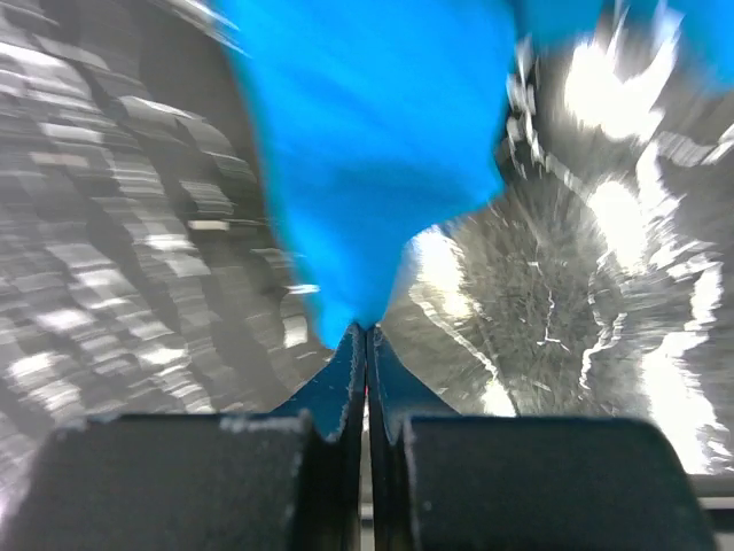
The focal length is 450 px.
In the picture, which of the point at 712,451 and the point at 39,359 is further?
the point at 39,359

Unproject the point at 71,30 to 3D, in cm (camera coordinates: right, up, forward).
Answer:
(-13.1, 10.9, 19.5)

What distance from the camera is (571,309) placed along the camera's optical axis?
0.190 m

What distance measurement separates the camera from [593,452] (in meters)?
0.033

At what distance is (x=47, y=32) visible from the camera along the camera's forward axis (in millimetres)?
198

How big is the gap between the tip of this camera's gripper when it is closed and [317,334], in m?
0.095

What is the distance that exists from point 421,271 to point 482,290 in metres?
0.028

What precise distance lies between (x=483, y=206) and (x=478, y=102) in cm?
4.0

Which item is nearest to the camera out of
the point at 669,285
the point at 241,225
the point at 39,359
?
the point at 669,285

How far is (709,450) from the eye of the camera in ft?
0.672

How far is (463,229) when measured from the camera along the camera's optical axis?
0.187 meters

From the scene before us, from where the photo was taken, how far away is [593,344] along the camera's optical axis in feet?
0.641

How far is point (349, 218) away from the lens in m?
0.191

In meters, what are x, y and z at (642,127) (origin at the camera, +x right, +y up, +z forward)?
(0.092, 0.052, 0.151)

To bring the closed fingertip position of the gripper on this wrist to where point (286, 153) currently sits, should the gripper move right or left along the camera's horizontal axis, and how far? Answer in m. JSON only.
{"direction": "left", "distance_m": 0.034}

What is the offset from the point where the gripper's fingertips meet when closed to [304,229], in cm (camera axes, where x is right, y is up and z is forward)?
(-2.8, 4.2, 5.2)

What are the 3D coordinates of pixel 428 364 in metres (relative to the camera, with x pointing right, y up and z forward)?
(0.029, -0.042, 0.228)

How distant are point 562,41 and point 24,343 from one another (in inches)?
15.35

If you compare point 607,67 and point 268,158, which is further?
point 268,158

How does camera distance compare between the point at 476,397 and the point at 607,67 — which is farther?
the point at 476,397

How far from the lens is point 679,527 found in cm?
2.9

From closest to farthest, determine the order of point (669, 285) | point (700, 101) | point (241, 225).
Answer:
point (700, 101), point (669, 285), point (241, 225)

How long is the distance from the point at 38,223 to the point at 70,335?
0.086m

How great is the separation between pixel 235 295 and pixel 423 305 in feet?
0.339

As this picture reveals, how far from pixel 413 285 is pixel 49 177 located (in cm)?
20.5

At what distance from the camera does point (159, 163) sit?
0.215 metres

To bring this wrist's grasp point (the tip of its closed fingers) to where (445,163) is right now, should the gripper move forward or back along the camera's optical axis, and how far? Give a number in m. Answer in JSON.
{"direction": "forward", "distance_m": 0.022}
